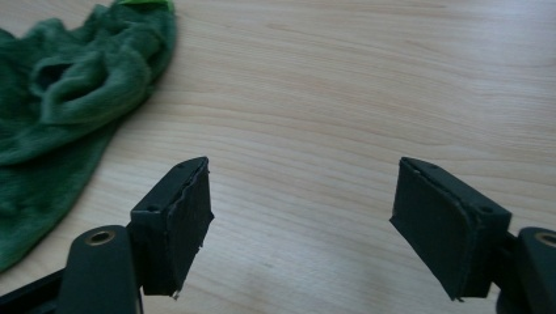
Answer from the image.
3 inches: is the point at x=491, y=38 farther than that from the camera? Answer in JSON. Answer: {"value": true}
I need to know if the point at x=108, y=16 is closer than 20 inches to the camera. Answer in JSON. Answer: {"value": true}
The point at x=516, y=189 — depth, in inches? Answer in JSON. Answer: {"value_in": 5.4}
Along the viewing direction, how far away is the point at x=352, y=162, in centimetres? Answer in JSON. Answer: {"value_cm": 15.7}
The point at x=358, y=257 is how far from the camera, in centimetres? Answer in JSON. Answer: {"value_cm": 12.7}
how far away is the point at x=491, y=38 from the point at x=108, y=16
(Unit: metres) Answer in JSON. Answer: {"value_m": 0.304}
